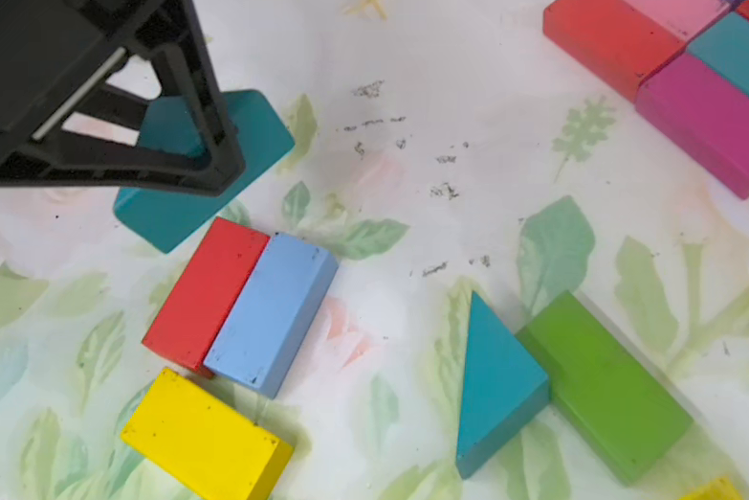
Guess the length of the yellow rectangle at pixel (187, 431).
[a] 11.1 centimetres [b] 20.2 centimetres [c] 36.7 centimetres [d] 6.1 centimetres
[d] 6.1 centimetres
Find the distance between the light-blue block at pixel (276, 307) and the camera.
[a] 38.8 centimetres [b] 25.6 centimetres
[b] 25.6 centimetres
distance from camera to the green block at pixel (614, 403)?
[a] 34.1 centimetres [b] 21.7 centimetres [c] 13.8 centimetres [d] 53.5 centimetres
[b] 21.7 centimetres
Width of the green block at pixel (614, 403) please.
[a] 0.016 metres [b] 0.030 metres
[b] 0.030 metres
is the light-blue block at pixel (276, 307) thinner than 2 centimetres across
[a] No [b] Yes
[a] No
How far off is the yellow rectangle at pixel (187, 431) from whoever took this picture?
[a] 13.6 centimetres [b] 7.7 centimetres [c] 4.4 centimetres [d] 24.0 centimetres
[d] 24.0 centimetres
